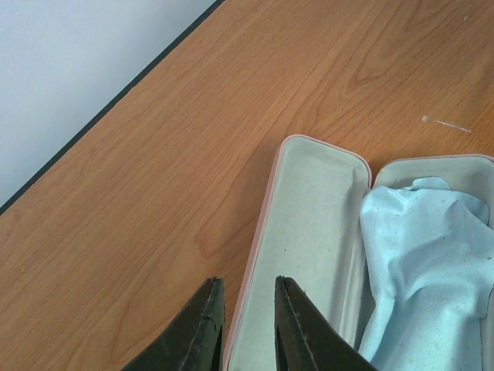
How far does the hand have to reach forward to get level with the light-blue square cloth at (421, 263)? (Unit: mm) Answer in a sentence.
The gripper's remaining advance to be level with the light-blue square cloth at (421, 263) is 68 mm.
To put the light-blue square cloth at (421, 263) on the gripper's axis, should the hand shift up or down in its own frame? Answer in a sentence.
In gripper coordinates, pointing straight at the light-blue square cloth at (421, 263) requires the gripper to move down.
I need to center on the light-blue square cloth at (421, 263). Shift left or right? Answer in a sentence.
With respect to the fingers, the light-blue square cloth at (421, 263) is located on the right.
